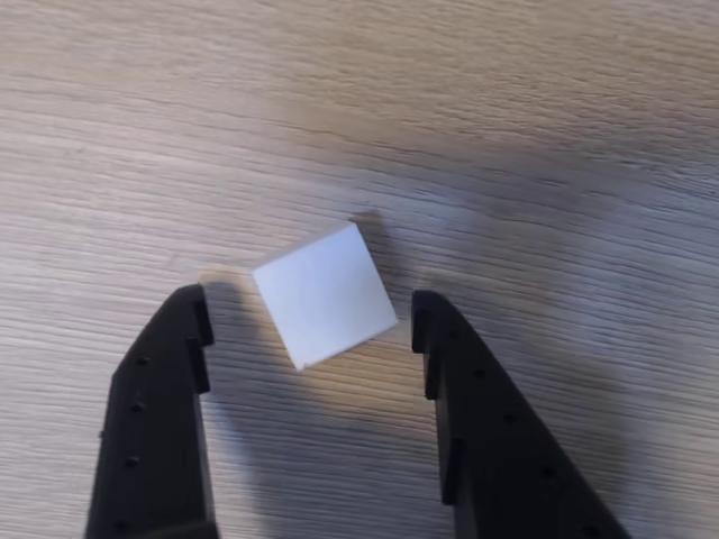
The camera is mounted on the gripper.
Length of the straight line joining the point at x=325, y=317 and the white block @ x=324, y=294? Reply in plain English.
As the crow flies, the point at x=325, y=317 to the white block @ x=324, y=294 is 5 mm.
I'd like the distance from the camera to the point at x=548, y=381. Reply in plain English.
The camera sees the point at x=548, y=381 at a depth of 135 mm.
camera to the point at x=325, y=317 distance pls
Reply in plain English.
Relative to the camera, the point at x=325, y=317 sits at a depth of 114 mm.
